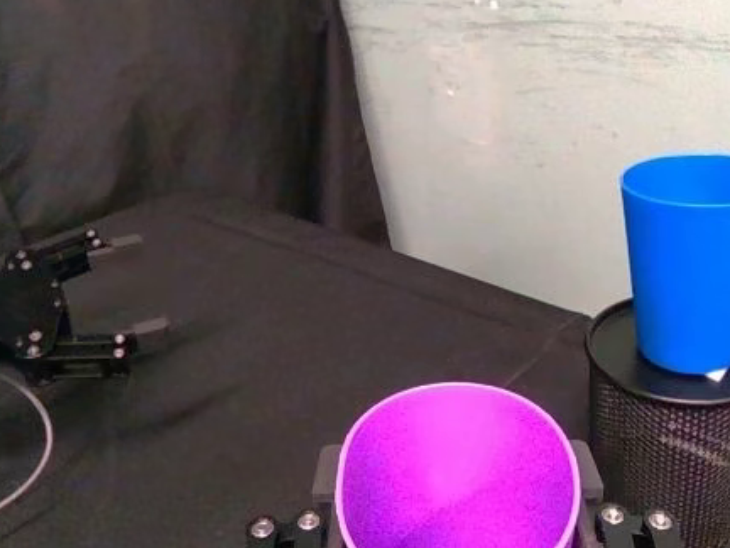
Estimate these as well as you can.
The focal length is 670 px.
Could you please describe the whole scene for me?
A bright purple cup sits between the fingers of a gripper at the bottom of the view, above a surface covered in black cloth. To the right, a blue cup stands on top of a black mesh container, and another black robotic gripper reaches in from the left. Dark fabric and a pale, marked surface fill the background.

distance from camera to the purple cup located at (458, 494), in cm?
16.8 centimetres

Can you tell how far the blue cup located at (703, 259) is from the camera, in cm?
24.8 centimetres

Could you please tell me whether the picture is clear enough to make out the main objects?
Yes, it is reasonably clear.

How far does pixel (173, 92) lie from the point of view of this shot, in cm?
84.0 centimetres

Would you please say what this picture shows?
A gripper holds a bright purple cup near a blue cup standing on a black mesh container, with another black gripper at the left.

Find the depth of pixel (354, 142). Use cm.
101.5 centimetres

